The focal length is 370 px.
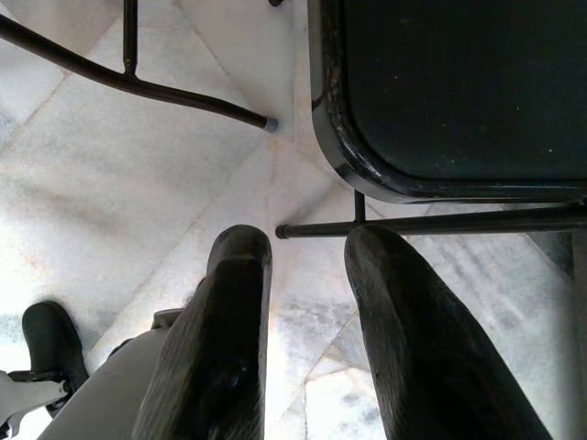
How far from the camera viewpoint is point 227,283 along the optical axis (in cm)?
6.7

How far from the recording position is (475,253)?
69.1 centimetres

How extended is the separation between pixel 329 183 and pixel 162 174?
280 millimetres

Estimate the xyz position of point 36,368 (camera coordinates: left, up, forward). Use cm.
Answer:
(41.5, -24.7, 59.6)

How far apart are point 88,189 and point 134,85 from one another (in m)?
0.192

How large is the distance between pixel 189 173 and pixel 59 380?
391mm

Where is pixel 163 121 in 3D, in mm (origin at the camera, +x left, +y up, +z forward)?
(216, 157, 615)

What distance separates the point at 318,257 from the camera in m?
0.647

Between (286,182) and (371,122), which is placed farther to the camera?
(286,182)

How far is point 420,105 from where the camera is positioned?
0.250 m

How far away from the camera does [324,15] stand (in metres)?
0.249

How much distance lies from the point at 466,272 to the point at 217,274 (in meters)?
0.713

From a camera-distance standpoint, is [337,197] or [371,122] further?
[337,197]

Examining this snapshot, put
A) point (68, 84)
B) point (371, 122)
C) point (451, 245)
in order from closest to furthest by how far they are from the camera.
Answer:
point (371, 122) → point (68, 84) → point (451, 245)

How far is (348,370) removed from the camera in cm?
64.5

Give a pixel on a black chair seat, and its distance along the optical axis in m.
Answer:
(459,92), 0.253 m

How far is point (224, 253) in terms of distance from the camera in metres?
0.080

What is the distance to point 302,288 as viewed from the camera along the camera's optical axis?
25.38 inches
